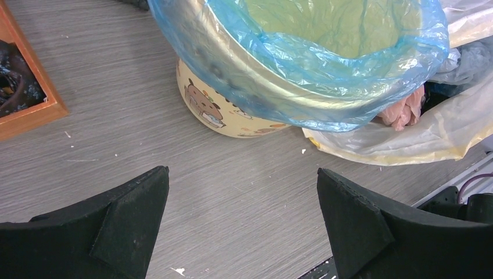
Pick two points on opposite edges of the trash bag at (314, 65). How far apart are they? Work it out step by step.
Real span ≈ 22.3 cm
Opposite edges: (188, 65), (439, 65)
Span in pixels = 439 - 188 = 251 px
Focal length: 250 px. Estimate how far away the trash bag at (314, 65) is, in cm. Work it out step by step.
Distance = focal length * real span / span in pixels = 250 * 22.3 / 251 = 22.2 cm
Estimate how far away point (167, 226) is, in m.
0.36
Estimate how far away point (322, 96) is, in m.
0.19
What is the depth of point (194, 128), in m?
0.40
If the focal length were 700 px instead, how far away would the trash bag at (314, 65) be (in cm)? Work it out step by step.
Distance = focal length * real span / span in pixels = 700 * 22.3 / 251 = 62.2 cm
